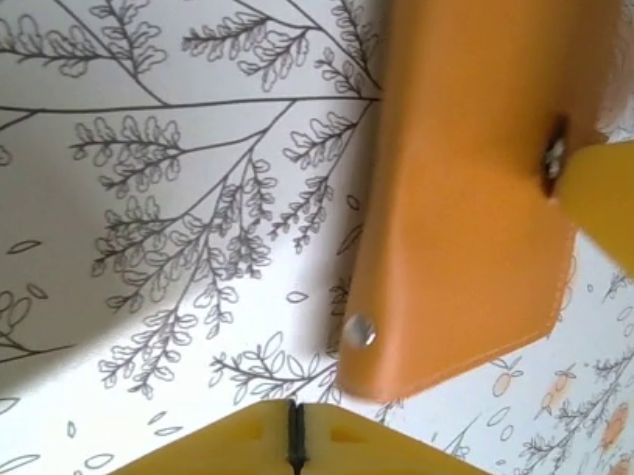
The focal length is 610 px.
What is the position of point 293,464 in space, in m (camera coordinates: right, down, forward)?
(-0.003, 0.026, 0.071)

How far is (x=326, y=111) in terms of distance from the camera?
123 mm

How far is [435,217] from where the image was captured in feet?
0.415

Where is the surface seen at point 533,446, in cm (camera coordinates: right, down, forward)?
(7.8, 7.5, 22.6)

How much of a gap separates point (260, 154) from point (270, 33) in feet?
0.074

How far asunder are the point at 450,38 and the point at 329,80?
0.081 ft

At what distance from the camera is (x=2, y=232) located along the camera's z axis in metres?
0.090

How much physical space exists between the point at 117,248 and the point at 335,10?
6.2cm

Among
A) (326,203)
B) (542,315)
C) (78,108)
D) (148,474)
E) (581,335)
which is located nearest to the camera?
(148,474)

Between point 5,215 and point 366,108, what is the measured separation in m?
0.074

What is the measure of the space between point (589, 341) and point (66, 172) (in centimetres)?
20.3

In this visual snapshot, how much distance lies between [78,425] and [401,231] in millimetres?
70

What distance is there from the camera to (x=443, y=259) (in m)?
0.132

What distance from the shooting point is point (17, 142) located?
0.087 meters

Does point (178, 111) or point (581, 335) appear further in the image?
point (581, 335)

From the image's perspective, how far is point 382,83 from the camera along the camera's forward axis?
130mm

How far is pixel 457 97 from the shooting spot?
122mm

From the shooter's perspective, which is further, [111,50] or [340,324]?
[340,324]

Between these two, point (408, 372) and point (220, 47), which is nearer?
point (220, 47)

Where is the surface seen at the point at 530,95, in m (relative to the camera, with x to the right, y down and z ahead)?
(0.048, -0.032, 0.137)

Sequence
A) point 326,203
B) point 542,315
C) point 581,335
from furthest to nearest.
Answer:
point 581,335, point 542,315, point 326,203

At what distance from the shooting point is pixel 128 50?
94 millimetres

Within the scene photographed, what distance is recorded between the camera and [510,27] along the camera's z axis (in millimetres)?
126
